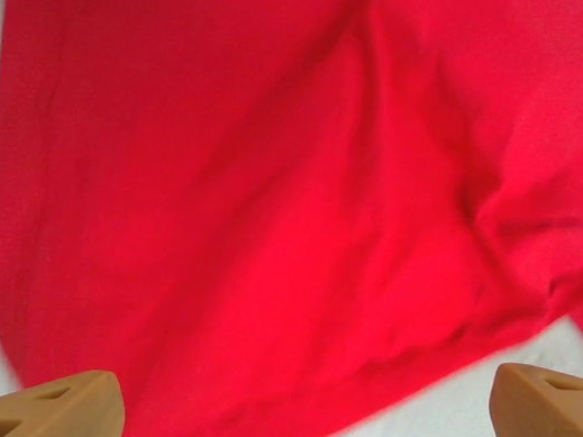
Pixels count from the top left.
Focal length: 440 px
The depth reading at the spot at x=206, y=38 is 19.9 cm.
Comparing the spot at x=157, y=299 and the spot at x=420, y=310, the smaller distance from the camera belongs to the spot at x=157, y=299.
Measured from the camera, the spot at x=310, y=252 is 21.9 cm away.
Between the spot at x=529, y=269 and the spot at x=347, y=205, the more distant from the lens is the spot at x=529, y=269.
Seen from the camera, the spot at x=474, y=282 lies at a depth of 26.1 cm.
